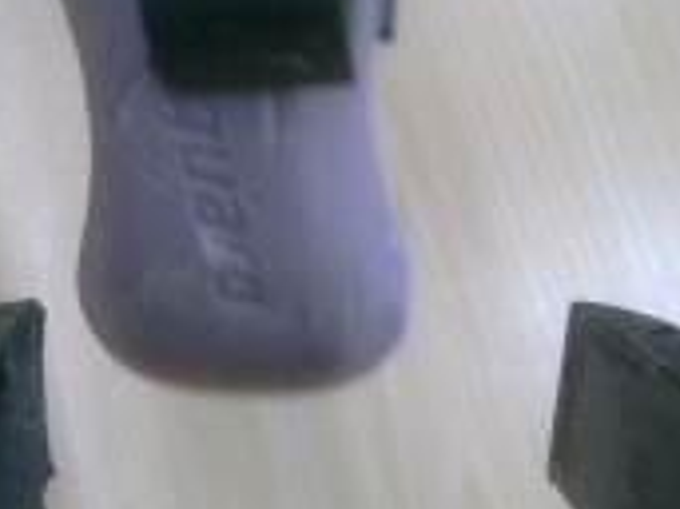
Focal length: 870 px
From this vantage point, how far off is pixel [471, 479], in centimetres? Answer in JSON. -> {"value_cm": 25.6}
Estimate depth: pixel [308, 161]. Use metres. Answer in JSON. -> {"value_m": 0.113}
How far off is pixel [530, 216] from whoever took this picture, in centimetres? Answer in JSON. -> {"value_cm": 30.8}
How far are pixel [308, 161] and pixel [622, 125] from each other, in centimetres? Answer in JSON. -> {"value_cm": 27.5}
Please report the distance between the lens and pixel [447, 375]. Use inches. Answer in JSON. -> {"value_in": 10.3}
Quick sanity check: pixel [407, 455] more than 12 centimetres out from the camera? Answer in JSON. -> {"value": true}
